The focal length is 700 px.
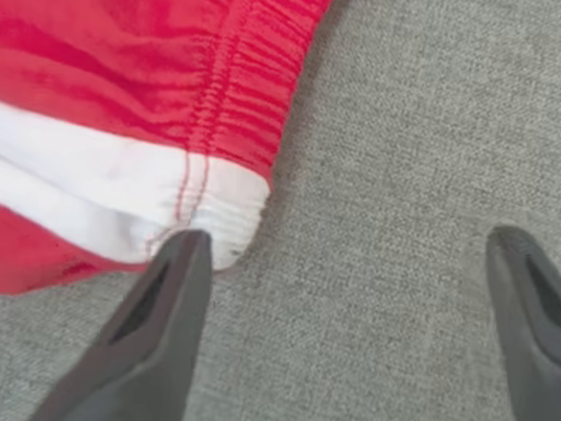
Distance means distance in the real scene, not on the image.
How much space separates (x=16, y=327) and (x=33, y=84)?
6.1 cm

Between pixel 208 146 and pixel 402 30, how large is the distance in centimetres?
5.8

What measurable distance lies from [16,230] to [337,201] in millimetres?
62

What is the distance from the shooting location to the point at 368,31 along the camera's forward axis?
15.4 centimetres

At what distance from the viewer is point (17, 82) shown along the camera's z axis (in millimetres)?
118

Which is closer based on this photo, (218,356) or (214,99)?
(214,99)

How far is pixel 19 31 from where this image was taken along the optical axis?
11.9cm

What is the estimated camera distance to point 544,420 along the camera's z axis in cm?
8.2

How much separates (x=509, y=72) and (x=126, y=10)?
8.1cm

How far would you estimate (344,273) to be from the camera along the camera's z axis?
0.481 feet

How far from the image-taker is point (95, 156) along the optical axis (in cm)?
11.9

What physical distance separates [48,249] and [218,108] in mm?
38

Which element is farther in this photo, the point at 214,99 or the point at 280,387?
the point at 280,387

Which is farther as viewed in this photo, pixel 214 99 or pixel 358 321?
pixel 358 321

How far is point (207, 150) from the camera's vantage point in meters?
0.122

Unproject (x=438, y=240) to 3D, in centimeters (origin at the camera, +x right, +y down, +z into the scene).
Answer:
(3.3, 0.6, 14.5)

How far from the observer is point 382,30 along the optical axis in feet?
0.505

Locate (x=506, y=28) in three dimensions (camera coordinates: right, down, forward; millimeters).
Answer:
(51, -41, 150)

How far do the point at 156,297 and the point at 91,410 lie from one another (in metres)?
0.021

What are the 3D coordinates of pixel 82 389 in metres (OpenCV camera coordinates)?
(-0.021, 0.019, 0.080)

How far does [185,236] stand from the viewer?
0.341 feet
